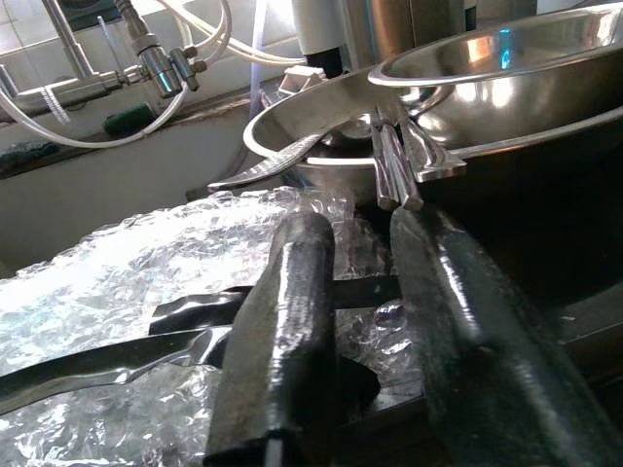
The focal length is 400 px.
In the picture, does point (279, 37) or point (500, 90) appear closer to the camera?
point (500, 90)

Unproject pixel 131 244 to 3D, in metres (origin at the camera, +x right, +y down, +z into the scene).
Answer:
(-0.061, 0.006, 0.134)

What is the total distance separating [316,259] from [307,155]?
0.109 m

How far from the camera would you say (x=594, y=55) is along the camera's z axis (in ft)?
0.422

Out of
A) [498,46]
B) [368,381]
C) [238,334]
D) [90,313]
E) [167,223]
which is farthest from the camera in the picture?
[498,46]

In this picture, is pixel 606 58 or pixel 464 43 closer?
pixel 606 58

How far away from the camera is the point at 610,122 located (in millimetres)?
125

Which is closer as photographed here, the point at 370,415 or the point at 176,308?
the point at 370,415

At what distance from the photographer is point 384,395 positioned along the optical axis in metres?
0.089

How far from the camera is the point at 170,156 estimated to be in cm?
52.1

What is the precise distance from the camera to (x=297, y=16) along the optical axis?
42.6 centimetres

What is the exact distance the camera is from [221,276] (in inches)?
4.72

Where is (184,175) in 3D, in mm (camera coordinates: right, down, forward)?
(-173, -70, 535)

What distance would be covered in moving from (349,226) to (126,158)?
1.521ft

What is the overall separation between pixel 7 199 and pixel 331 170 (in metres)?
0.540

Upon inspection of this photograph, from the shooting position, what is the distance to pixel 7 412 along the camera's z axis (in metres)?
0.095

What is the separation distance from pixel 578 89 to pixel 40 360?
18.8 centimetres

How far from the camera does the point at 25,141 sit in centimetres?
51.4

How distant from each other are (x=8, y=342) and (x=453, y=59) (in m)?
0.239

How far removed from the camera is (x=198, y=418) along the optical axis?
0.080m

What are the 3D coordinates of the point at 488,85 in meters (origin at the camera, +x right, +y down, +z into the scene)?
(0.066, -0.053, 0.146)

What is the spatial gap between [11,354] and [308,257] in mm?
89

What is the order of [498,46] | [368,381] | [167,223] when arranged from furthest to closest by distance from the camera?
[498,46] → [167,223] → [368,381]
